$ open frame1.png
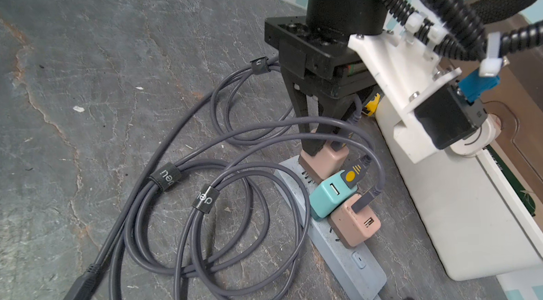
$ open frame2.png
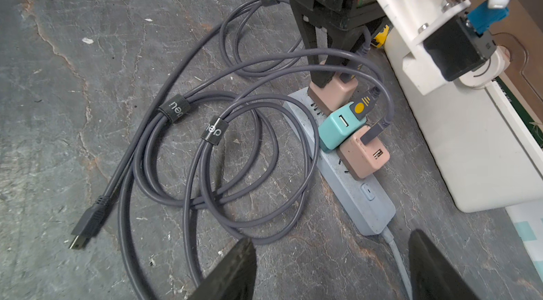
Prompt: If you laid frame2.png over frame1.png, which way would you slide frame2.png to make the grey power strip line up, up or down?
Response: down

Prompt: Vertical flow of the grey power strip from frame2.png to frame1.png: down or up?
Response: down

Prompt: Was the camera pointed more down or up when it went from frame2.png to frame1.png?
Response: up

